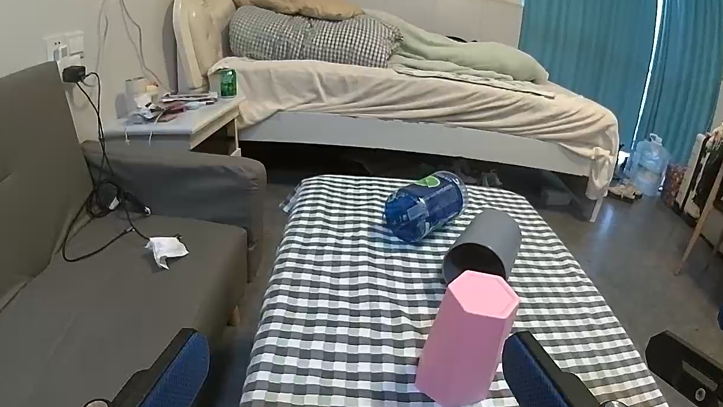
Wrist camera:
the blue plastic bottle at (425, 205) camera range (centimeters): 43.2
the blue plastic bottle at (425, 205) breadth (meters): 0.064
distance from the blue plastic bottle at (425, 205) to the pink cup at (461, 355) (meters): 0.229
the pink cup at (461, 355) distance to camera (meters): 0.235
